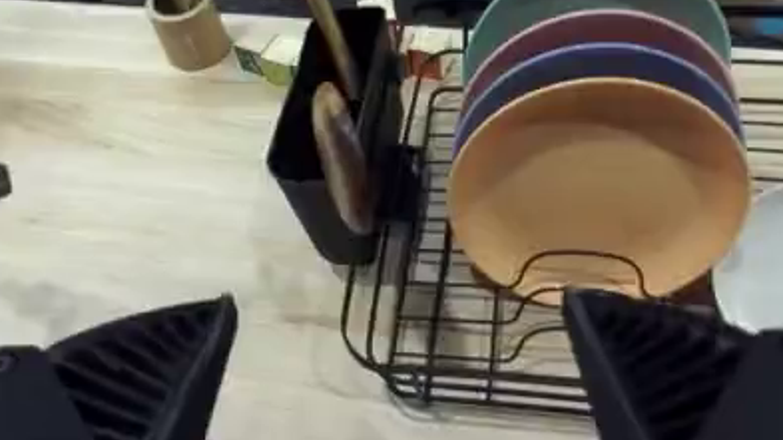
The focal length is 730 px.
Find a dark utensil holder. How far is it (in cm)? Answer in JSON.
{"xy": [293, 126], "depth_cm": 46.7}
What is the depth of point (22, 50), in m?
0.718
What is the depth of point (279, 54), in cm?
63.6
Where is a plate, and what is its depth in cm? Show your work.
Location: (604, 168)
Edge pixels: (448, 202), (747, 175)
Size in pixels = sqrt((747 - 448)**2 + (202 - 175)**2) = 300 px
Real size ~ 17.3 cm
Depth = focal length * real size / size in pixels = 730 * 17.3 / 300 = 42.1 cm
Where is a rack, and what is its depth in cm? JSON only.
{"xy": [463, 345], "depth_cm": 49.6}
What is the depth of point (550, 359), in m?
0.485
